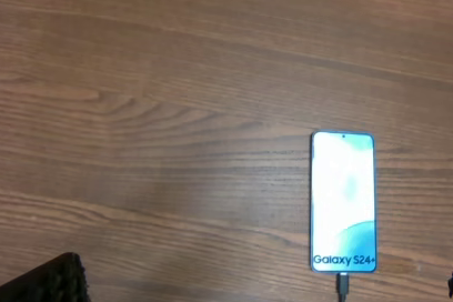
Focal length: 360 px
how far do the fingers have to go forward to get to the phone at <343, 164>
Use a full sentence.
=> The approach depth from the fingertips to the phone at <343, 164> is about 291 mm.
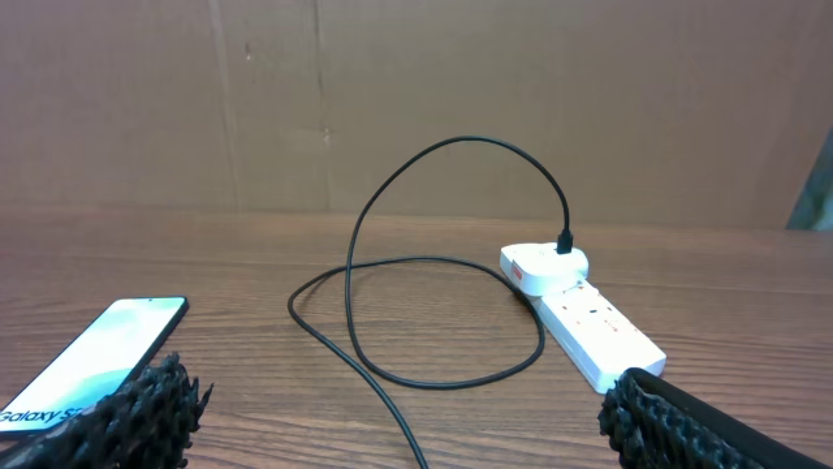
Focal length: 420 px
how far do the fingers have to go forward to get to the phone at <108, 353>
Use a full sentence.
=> The approach depth from the fingertips to the phone at <108, 353> is about 207 mm.
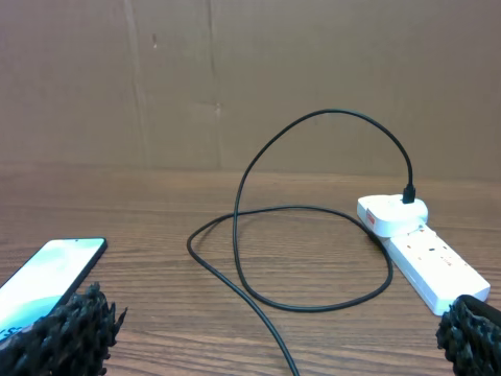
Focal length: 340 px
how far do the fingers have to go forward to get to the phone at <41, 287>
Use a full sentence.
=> The approach depth from the fingertips to the phone at <41, 287> is about 200 mm.
